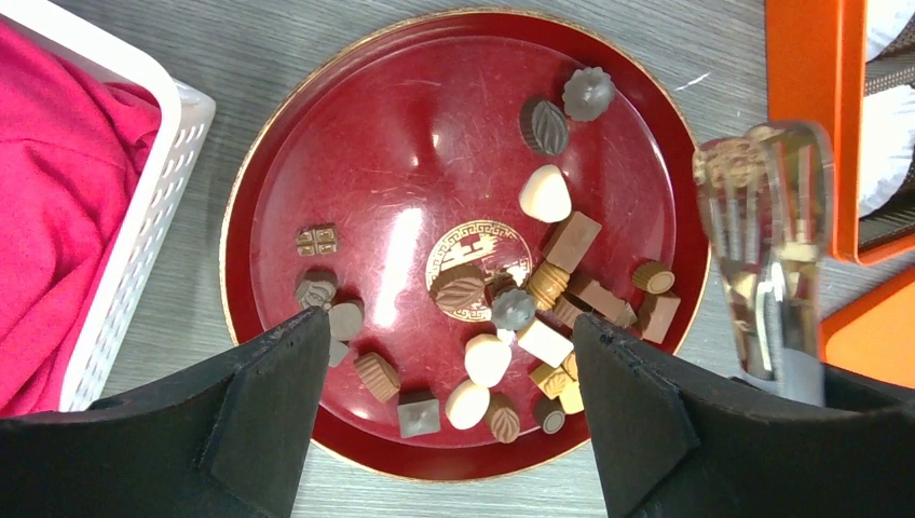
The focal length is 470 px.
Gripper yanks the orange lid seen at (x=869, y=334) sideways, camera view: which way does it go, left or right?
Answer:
left
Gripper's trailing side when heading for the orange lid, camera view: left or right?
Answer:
left
